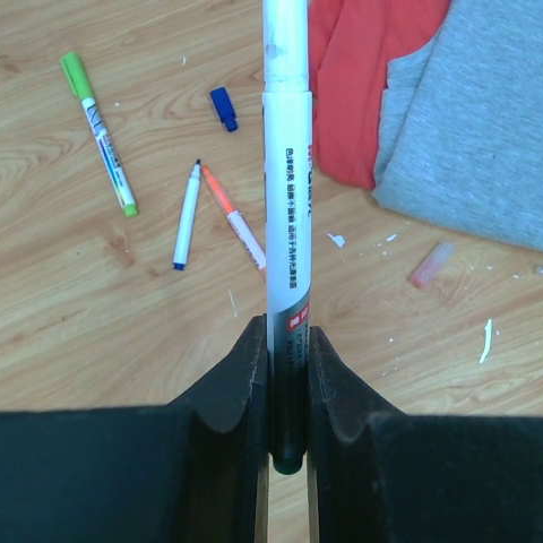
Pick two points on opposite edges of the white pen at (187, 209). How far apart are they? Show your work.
Actual size ≈ 8.7 cm
Endpoints: (178, 270), (196, 159)
Size in pixels = √((196 - 178)² + (270 - 159)²) = 112 px
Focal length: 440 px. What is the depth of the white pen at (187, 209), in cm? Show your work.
Depth = focal length × actual size / size in pixels = 440 × 8.7 / 112 = 34.2 cm
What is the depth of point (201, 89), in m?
0.353
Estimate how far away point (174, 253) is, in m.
0.334
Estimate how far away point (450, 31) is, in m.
0.319
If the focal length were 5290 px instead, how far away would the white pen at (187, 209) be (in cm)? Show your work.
Depth = focal length × actual size / size in pixels = 5290 × 8.7 / 112 = 410.9 cm
